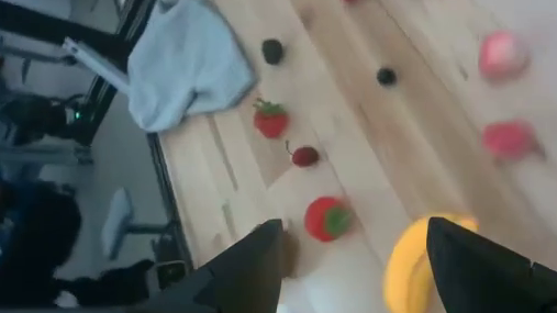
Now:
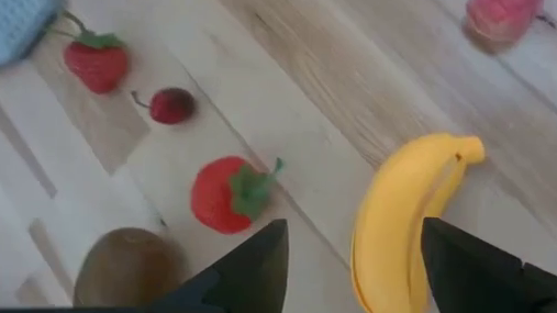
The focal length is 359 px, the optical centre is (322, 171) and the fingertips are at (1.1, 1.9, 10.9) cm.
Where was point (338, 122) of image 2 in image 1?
[397, 188]
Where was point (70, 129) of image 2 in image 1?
[250, 154]
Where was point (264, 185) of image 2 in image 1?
[346, 217]
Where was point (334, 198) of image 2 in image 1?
[386, 233]
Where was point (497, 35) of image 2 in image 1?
[500, 156]
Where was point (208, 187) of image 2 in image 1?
[313, 213]
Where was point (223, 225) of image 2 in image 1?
[319, 236]
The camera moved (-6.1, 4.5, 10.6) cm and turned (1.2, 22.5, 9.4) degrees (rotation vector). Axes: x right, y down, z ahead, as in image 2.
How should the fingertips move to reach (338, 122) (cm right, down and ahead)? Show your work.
In image 1: (397, 188)
Lens distortion: small
With the camera's turn undone = (397, 188) rotated by (-1.2, -22.5, -9.4) degrees = (257, 195)
Shift in x = 257 - 338 = -81 px
Pixels from centre = 257 - 322 = -65 px
Depth = (focal length · move right - pixels from centre · move ahead) / shift = (359 · (-6.1) - (-65) · 10.6) / (-81) = (-2189.9 - (-689)) / (-81) = -1500.9 / (-81) = 18.5 cm
Right of the camera = (x - centre x) · depth / focal length = (338 - 322) · 18.5 / 359 = 0.8 cm
Down from the camera = (y - centre y) · depth / focal length = (122 - 171) · 18.5 / 359 = -2.5 cm
From the fingertips = (right, down, depth) - fingertips = (0.8, -2.5, 18.5) - (1.1, 1.9, 10.9) = (-0.3, -4.4, 7.6) cm
Is that point where the fingertips would close? no
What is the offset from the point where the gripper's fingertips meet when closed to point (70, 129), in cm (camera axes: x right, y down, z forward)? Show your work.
In image 1: (250, 154)
Lens distortion: small
With the camera's turn undone = (250, 154) rotated by (-1.2, -22.5, -9.4) degrees = (80, 186)
Shift in y = 186 - 129 = 57 px
Pixels from centre = 186 - 171 = 15 px
Depth = (focal length · move down - pixels from centre · move ahead) / shift = (359 · 4.5 - 15 · 10.6) / 57 = (1615.5 - 159) / 57 = 1456.5 / 57 = 25.6 cm
Right of the camera ≈ -18.2 cm
Down from the camera ≈ -3.0 cm
From the fingertips = (right, down, depth) - fingertips = (-18.2, -3.0, 25.6) - (1.1, 1.9, 10.9) = (-19.3, -4.9, 14.7) cm
Is that point where the fingertips would close? no
